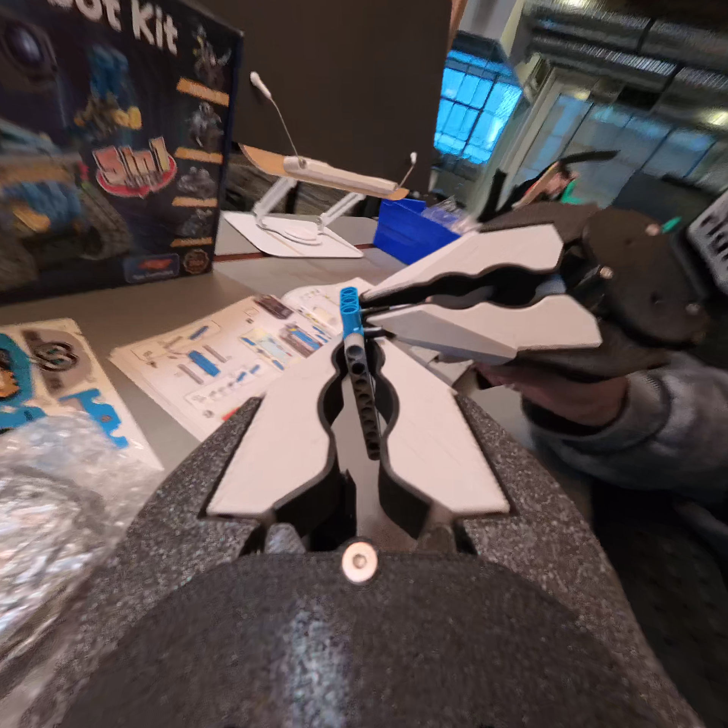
Question: Need to know if point (x=488, y=52) is further from the camera than the table located at (x=118, y=311).
Answer: Yes

Question: Work out how much farther point (x=656, y=180) lies from the camera than point (x=88, y=222) does. (Unit: cm)
Answer: 429 cm

Question: Is point (x=193, y=690) set back farther from the camera than point (x=17, y=693)?
Answer: No

Question: From the camera, how far is point (x=493, y=256)? (Unit: cm)
Answer: 14 cm

Question: Is point (x=152, y=413) out past 13 cm from the camera?
Answer: Yes

Question: Can you measure the table located at (x=118, y=311) to point (x=88, y=222)? (Unit: cm)
Answer: 7 cm

